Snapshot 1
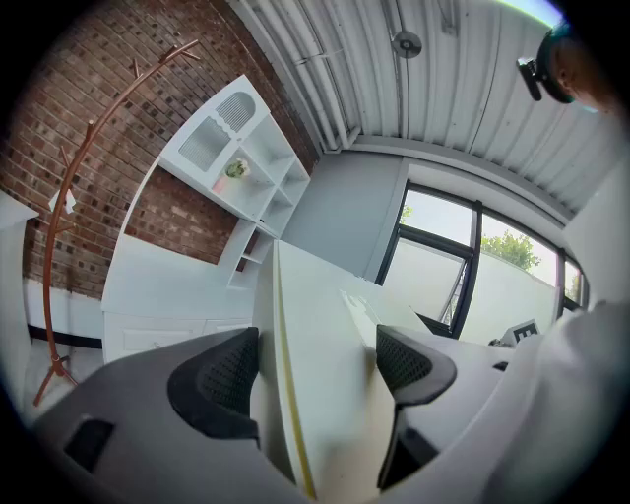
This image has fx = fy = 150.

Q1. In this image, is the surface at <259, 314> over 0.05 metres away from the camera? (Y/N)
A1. Y.

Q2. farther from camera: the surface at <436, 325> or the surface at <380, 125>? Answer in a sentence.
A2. I think the surface at <380, 125>.

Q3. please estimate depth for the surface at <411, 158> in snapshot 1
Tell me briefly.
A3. Roughly 1.35 metres from the viewpoint.

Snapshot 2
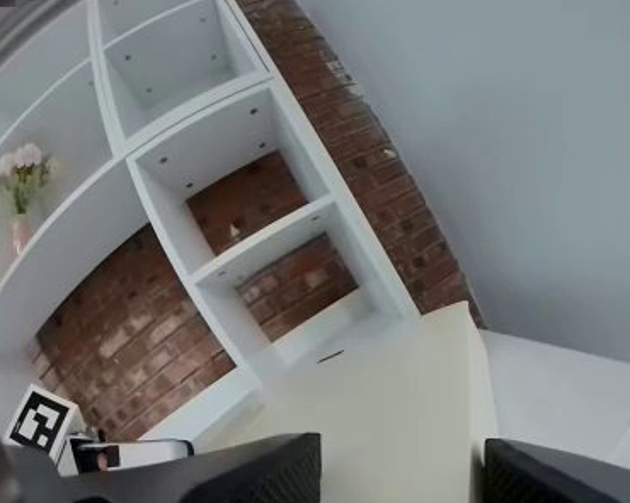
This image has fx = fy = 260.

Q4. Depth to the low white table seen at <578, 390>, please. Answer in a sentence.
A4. It's roughly 0.10 metres from the lens.

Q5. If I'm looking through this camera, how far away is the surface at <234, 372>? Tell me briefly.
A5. 0.60 metres from the camera.

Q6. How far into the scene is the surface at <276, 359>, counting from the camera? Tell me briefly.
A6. About 0.58 metres.

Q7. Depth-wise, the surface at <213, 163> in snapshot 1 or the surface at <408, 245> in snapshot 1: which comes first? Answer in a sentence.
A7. The surface at <213, 163> in snapshot 1 sits closer.

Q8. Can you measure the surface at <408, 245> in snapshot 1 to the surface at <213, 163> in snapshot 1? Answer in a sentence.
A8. They're about 1.83 metres apart.

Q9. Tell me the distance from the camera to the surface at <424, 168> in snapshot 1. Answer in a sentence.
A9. It's about 1.30 metres away.

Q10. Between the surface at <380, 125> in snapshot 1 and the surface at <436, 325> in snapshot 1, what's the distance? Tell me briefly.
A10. Roughly 2.25 metres in a straight line.

